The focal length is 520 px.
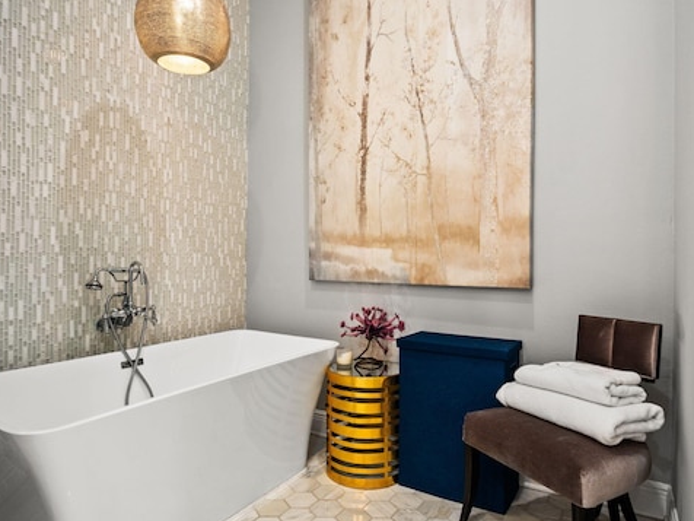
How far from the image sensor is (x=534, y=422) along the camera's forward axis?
181 cm

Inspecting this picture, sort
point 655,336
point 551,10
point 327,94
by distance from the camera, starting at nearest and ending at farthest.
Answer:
point 655,336 → point 551,10 → point 327,94

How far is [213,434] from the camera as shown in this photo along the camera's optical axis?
194 cm

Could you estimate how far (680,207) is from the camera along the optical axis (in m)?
1.85

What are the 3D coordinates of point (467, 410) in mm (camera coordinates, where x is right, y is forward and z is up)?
(503, 2181, -627)

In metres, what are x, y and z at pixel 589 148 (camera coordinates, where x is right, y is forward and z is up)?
(1.04, 2.20, 0.48)

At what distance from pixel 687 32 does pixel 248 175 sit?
2.36 m

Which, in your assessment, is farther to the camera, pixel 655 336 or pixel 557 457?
pixel 655 336

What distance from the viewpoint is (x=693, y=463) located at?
1386 mm

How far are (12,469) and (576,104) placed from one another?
7.97 feet

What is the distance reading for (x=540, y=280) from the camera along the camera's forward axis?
2332 mm

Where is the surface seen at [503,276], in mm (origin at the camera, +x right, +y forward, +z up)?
(722, 2390, -73)

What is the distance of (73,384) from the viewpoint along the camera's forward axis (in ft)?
7.06

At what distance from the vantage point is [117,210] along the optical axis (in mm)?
2505

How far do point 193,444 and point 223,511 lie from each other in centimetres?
37

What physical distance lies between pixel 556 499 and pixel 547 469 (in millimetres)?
789

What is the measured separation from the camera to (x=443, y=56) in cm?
252

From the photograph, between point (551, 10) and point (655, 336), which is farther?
point (551, 10)

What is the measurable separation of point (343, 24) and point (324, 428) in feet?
7.34

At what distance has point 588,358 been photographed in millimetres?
2032

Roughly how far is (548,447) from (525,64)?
1.62 metres

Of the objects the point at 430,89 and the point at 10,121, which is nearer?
the point at 10,121

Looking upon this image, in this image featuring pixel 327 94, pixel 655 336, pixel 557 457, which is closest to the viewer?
pixel 557 457
